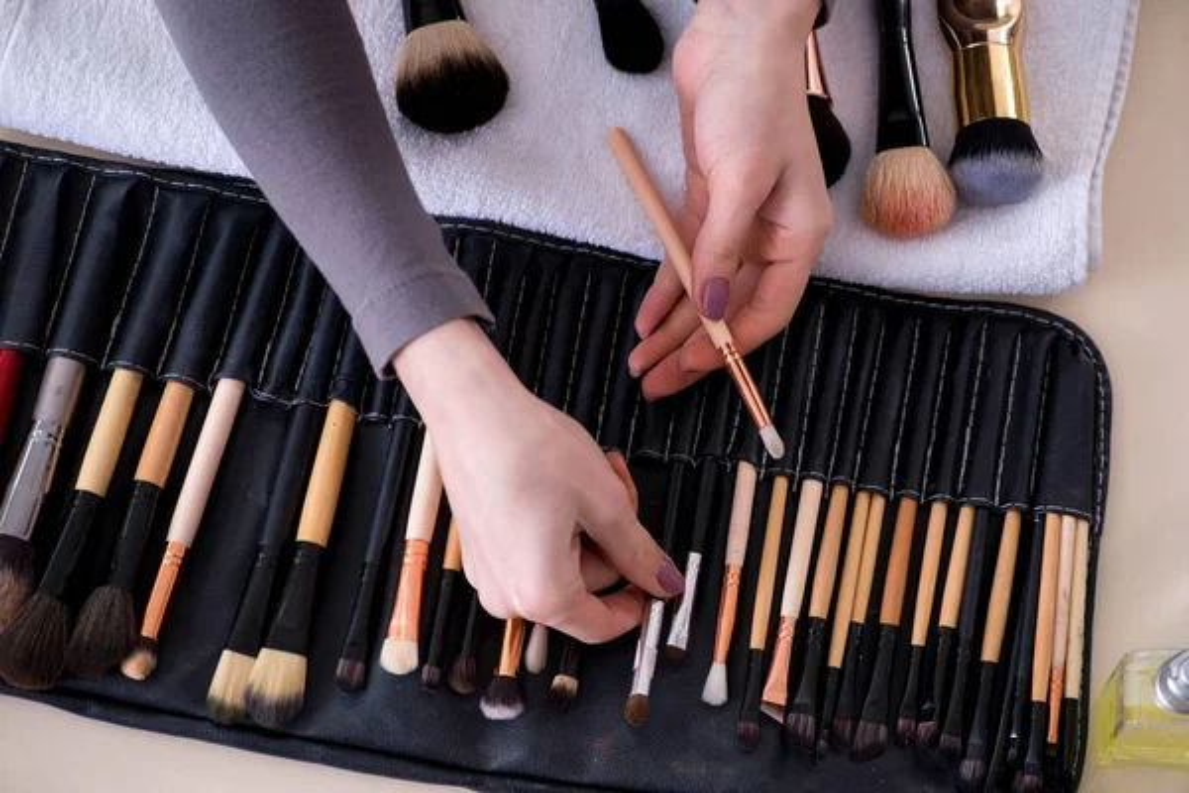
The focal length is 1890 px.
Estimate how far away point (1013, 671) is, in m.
0.784
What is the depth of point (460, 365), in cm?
68.2
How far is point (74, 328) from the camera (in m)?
0.807
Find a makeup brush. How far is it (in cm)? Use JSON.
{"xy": [686, 278], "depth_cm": 78.8}
